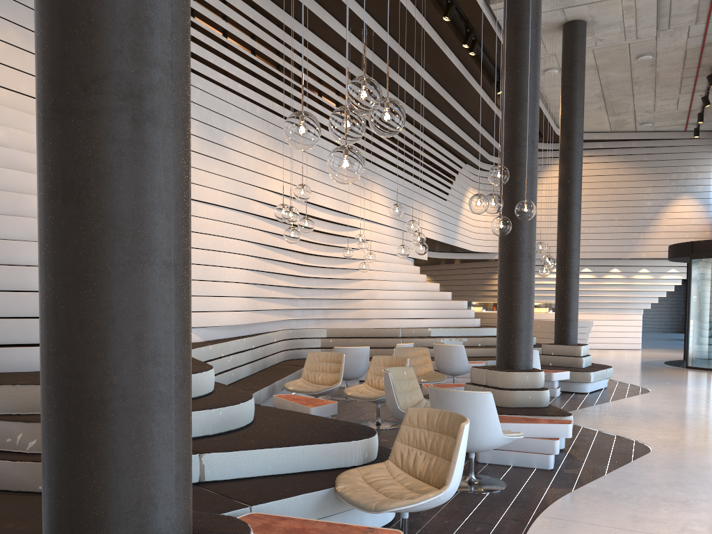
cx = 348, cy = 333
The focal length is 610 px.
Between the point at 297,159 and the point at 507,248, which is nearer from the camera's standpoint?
the point at 507,248

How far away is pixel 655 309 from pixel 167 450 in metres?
35.0

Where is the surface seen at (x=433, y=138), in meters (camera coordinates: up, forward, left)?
(4.56, 14.30, -1.97)

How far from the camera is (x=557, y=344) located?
1025 centimetres

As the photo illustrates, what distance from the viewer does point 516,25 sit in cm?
613

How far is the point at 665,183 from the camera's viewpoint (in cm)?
1702

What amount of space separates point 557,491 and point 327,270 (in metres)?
6.79

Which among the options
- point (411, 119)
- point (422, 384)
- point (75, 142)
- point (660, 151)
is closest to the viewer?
point (75, 142)

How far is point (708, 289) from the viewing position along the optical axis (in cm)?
1300

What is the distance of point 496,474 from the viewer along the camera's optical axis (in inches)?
197

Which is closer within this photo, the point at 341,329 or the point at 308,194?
the point at 308,194

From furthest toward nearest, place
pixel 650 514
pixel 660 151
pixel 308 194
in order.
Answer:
pixel 660 151 → pixel 308 194 → pixel 650 514

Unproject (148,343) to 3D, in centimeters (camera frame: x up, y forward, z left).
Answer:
(-2, 149, 49)

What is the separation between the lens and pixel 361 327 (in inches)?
444

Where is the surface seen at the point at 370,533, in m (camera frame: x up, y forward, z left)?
(-0.89, 2.72, -0.10)

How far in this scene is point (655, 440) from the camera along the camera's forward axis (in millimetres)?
6276

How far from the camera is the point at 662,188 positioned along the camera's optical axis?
671 inches

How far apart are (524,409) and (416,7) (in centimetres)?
677

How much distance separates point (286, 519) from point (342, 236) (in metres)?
8.15

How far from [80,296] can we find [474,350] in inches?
412

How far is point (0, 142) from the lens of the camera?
4626 mm

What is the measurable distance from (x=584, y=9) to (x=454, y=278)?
11568 mm

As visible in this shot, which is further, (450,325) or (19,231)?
(450,325)
